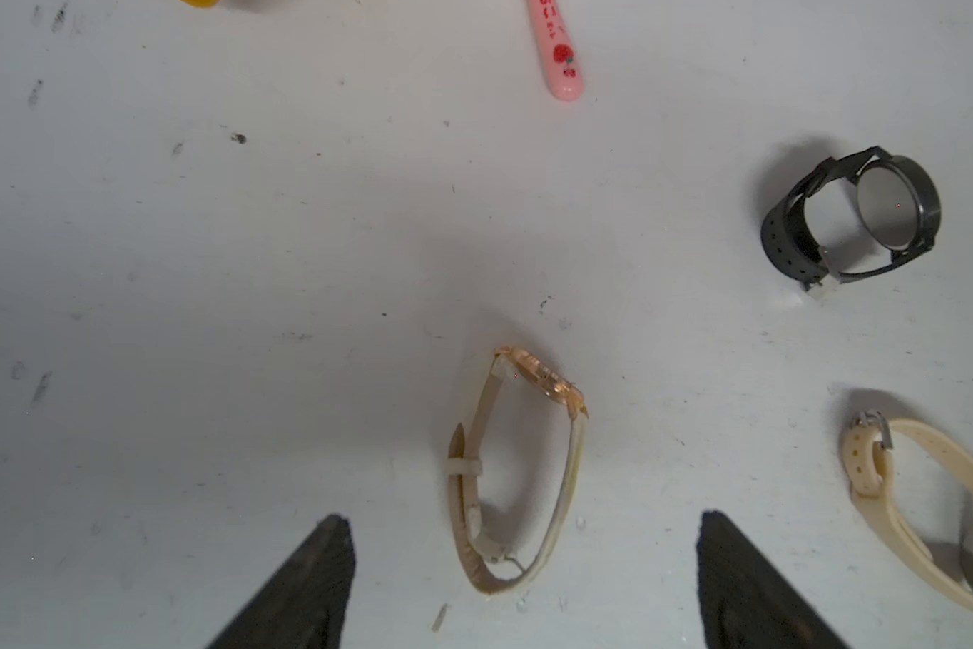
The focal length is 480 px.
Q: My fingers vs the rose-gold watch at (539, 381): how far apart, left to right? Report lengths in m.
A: 0.007m right
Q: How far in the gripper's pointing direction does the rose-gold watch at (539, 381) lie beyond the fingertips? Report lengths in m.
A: 0.067m
